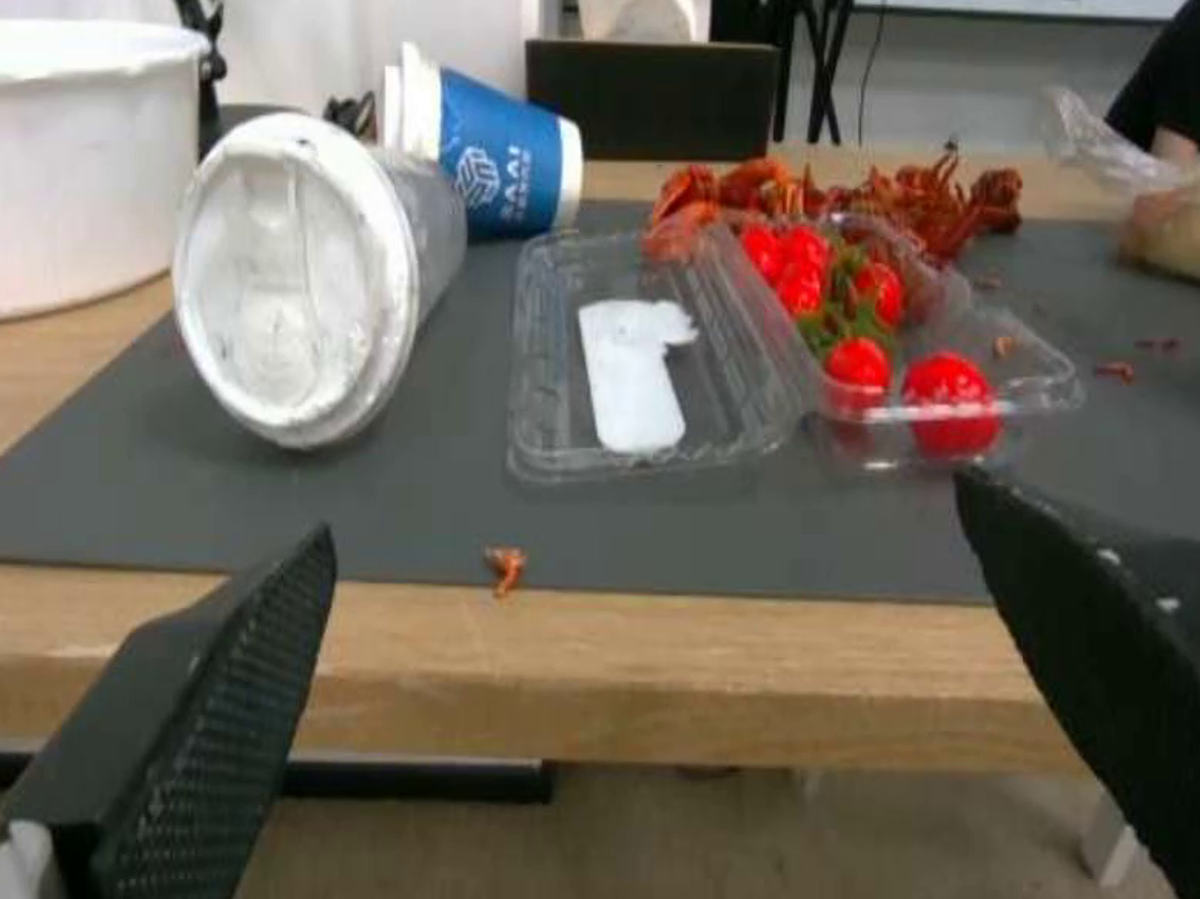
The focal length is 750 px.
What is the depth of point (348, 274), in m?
0.259
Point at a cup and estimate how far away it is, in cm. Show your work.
Location: (510, 153)
Endpoints: (383, 111), (578, 205)
Size in pixels = sqrt((578 - 383)^2 + (205 - 111)^2) = 216 px
Real size ≈ 12.6 cm
Depth = focal length * real size / size in pixels = 750 * 12.6 / 216 = 43.8 cm
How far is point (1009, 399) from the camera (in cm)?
26.7
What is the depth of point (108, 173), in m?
0.375
